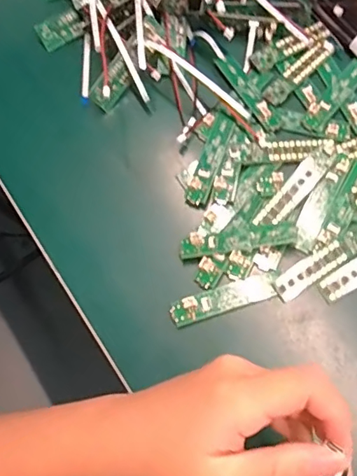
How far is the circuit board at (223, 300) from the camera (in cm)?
33.9
